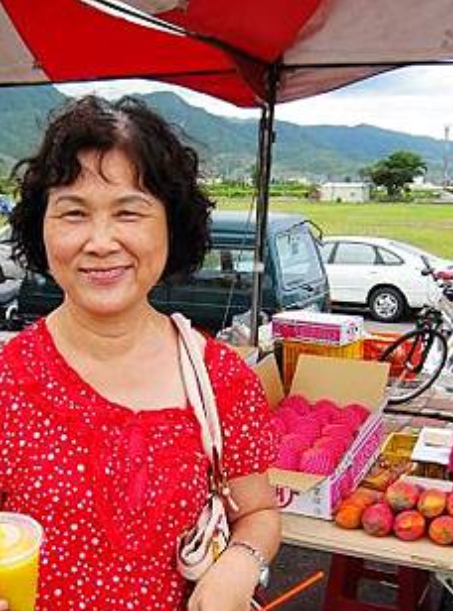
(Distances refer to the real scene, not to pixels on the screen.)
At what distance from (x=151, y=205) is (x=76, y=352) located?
0.26 meters

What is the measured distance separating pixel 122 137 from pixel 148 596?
706mm

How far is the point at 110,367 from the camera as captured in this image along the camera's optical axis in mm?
1405

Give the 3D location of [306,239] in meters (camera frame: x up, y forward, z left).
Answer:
(0.57, 7.90, -0.70)

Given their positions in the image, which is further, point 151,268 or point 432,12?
point 432,12

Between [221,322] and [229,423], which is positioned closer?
[229,423]

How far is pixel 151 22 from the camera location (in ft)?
14.7

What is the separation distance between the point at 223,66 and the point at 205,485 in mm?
4185

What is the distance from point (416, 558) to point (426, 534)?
0.40 feet

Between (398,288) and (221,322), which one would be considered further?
(398,288)

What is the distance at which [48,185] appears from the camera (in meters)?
1.41

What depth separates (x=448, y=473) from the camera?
3196mm

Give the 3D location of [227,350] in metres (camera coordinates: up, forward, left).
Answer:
(-0.08, 1.52, 0.00)

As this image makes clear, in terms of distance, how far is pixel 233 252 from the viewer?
7.32 m

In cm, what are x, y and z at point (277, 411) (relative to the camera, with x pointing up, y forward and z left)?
(-43, 357, -20)

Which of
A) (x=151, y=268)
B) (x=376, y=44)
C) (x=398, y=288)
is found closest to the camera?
(x=151, y=268)

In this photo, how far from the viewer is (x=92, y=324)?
4.60ft

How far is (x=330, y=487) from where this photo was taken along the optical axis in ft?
9.04

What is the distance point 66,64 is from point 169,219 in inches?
172

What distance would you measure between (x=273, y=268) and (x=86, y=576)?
5.80 m

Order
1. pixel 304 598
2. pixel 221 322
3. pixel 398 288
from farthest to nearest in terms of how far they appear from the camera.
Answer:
1. pixel 398 288
2. pixel 221 322
3. pixel 304 598

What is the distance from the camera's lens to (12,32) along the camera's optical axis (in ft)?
17.7

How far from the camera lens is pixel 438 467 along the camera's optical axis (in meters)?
3.26
